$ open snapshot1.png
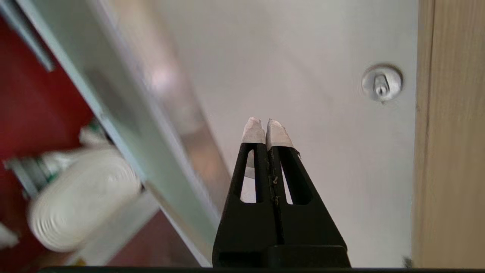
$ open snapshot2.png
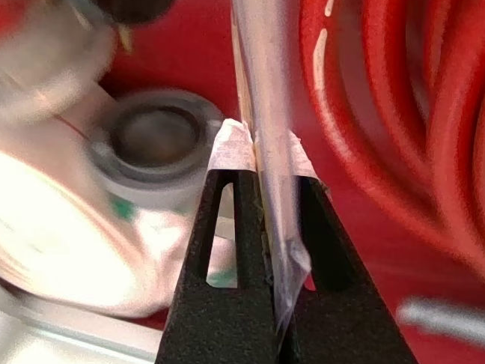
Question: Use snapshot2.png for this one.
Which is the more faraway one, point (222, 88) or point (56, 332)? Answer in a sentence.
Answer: Comparing point (56, 332) and point (222, 88), the more distant object is point (56, 332).

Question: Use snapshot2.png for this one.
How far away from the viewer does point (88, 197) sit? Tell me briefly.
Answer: Looking through the camera, point (88, 197) is about 0.353 m away.

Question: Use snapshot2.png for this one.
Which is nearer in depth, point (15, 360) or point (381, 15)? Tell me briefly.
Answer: Depth-wise, of point (15, 360) and point (381, 15), the nearer is point (381, 15).

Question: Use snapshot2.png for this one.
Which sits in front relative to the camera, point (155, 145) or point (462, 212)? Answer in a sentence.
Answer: In the depth comparison of point (155, 145) and point (462, 212), the closer one is point (462, 212).

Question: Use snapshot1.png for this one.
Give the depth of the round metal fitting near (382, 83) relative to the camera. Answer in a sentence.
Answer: The distance between the camera and the round metal fitting near (382, 83) comes out to 0.359 m.

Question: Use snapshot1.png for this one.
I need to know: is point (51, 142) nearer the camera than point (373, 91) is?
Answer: no

